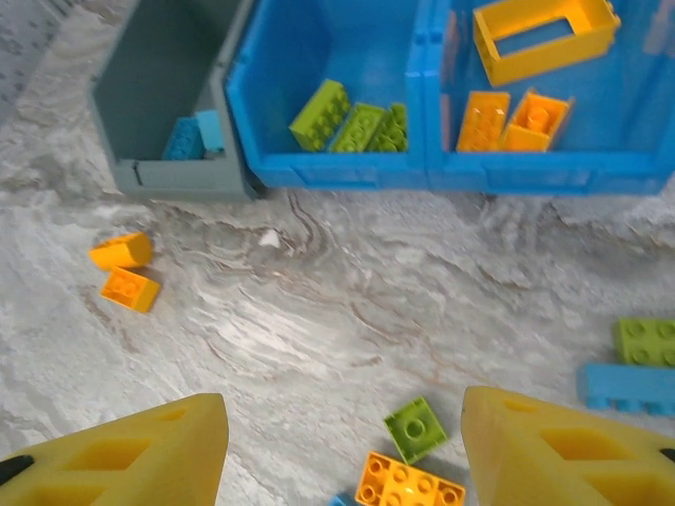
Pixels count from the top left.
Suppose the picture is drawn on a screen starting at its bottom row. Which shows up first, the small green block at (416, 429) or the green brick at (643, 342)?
The small green block.
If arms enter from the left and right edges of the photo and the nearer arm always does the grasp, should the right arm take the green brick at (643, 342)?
Yes.
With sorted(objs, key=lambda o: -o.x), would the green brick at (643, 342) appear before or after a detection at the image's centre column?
Before.
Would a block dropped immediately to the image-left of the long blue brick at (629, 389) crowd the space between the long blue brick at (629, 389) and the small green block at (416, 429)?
Yes.
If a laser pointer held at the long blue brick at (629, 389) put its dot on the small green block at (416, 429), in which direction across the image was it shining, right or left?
Left.
